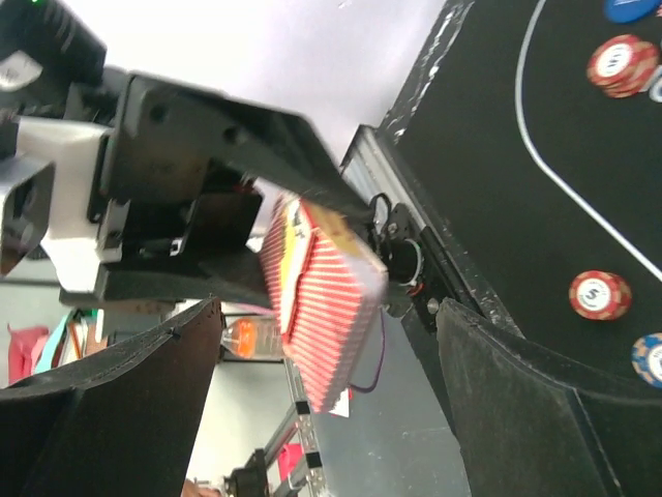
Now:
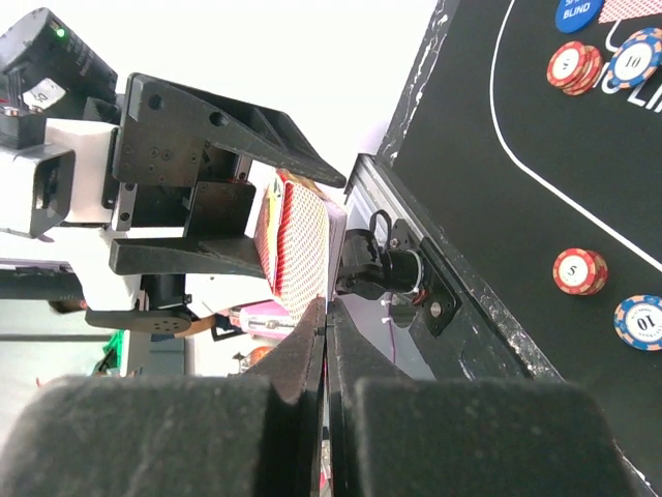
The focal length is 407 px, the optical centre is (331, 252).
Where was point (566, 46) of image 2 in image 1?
[617, 39]
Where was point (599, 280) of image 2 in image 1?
[620, 308]
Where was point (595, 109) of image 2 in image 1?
[640, 117]
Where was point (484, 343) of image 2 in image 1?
hidden
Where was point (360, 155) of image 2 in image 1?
[361, 127]
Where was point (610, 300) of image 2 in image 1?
[630, 331]
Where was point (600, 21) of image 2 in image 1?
[659, 14]
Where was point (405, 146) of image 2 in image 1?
[414, 124]
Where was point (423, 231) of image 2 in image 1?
[425, 219]
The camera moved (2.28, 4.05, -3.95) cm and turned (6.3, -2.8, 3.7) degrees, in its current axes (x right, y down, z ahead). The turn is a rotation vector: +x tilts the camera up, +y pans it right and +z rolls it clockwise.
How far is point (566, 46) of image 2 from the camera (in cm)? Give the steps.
In image 1: (617, 39)
Lens distortion: small
Without the rotation = (617, 39) rotated by (-6.3, 2.8, -3.7) degrees = (619, 69)
Shift in x = 619 - 566 = 53 px
Pixels from centre = 619 - 331 = 288 px
Depth = (focal length · move right - pixels from centre · move ahead) / shift = (407 · 2.28 - 288 · (-3.95)) / 53 = (927.96 - (-1137.6)) / 53 = 2065.56 / 53 = 39.0 cm
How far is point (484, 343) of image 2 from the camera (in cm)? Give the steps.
In image 1: hidden, so can't triangulate
Estimated depth ≈ 47.6 cm
